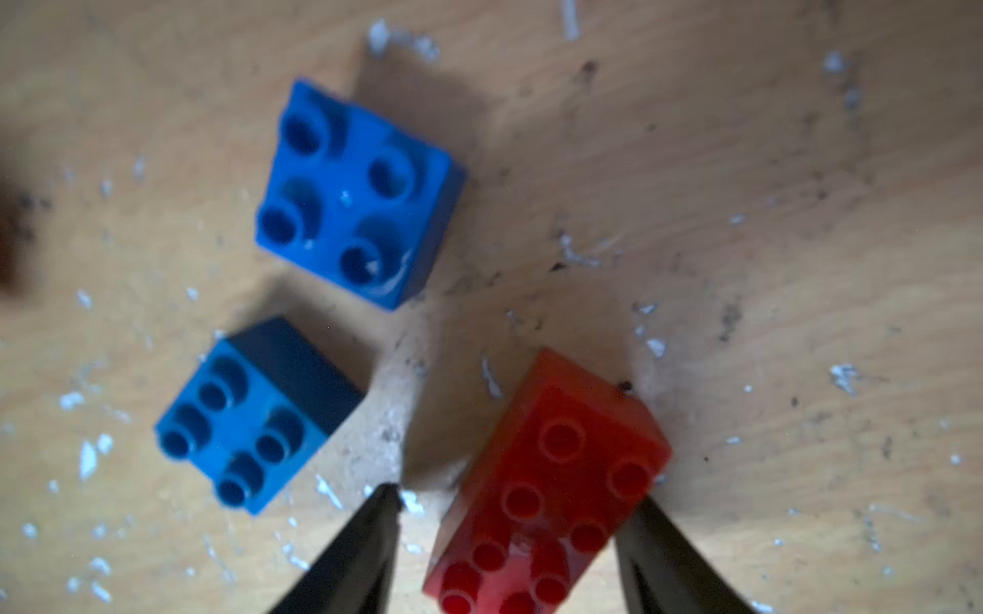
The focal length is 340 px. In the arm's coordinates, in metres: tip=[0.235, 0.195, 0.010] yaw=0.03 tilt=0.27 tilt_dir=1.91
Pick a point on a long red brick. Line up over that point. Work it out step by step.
Long red brick: pixel (548, 479)
Where the gripper would land: (496, 501)
Offset right in the image ≈ 0.013 m
Offset up in the image ≈ 0.022 m
Image right, in the arm's axes = (cos(yaw), sin(yaw)) = (cos(0.03), sin(0.03)) = (1.000, 0.030)
Image up, in the arm's axes = (-sin(yaw), cos(yaw)) = (-0.030, 1.000)
Move = offset right · image right + offset up · image up = 0.013 · (1.000, 0.030) + 0.022 · (-0.030, 1.000) = (0.012, 0.022) m
Target = tip + move = (0.235, 0.195) + (0.012, 0.022) = (0.247, 0.217) m
Distance to move = √(0.012² + 0.022²) = 0.025 m
Lined up before the move (within 0.02 m)? 0.025 ≥ 0.02, so no
